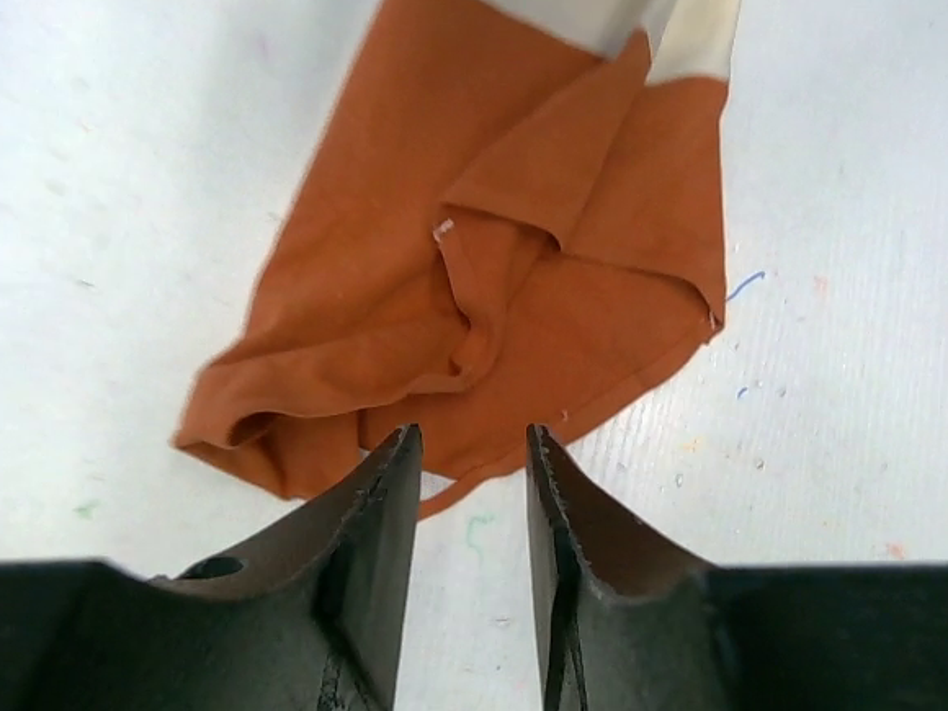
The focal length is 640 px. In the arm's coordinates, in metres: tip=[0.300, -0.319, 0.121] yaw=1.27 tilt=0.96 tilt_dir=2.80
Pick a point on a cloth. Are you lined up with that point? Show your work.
Cloth: at (497, 259)
Spot straight below the gripper: (469, 422)
Offset right in the picture ≈ 0.010 m
Offset up in the picture ≈ 0.063 m
Picture right, in the arm's axes = (cos(yaw), sin(yaw)) = (cos(1.27), sin(1.27)) = (0.296, 0.955)
Picture up, in the arm's axes = (-sin(yaw), cos(yaw)) = (-0.955, 0.296)
Move = offset right × picture right + offset up × picture up = 0.010 × (0.296, 0.955) + 0.063 × (-0.955, 0.296) = (-0.057, 0.028) m
Target = tip + move = (0.300, -0.319) + (-0.057, 0.028) = (0.243, -0.291) m
Distance to move = √((-0.057)² + 0.028²) = 0.064 m
Lined up (within 0.02 m)? 0.064 ≥ 0.02, so no
